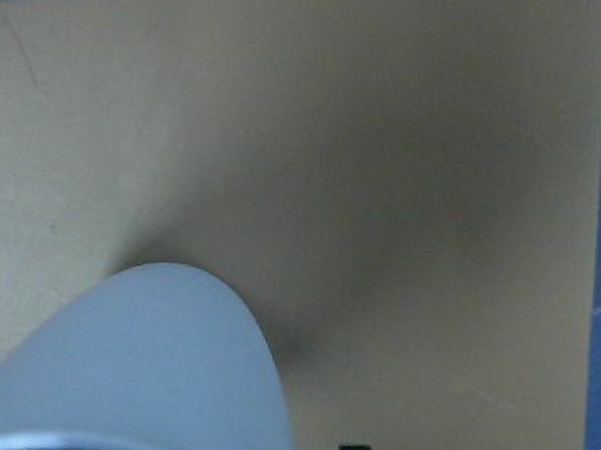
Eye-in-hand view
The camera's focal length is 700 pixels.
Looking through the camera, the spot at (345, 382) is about 21.3 centimetres away.
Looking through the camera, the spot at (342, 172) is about 19.3 centimetres away.
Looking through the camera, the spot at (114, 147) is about 19.0 centimetres away.
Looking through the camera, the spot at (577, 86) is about 18.7 centimetres away.
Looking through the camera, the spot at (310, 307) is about 20.5 centimetres away.
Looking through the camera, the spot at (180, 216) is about 19.6 centimetres away.
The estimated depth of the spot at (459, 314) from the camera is 20.6 centimetres.
